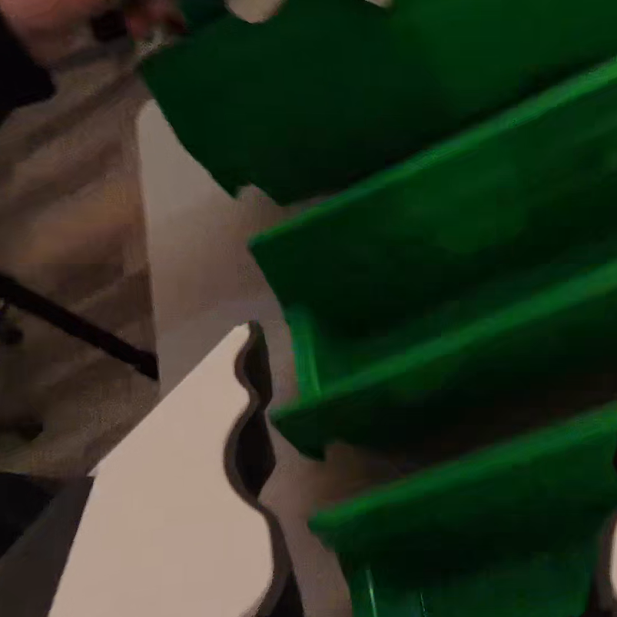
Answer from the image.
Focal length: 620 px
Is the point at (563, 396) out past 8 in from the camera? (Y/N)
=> Y
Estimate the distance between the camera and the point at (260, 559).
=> 3.0 in
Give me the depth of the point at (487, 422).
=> 12.9 in
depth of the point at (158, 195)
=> 23.5 in
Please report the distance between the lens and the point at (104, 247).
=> 88.4 in
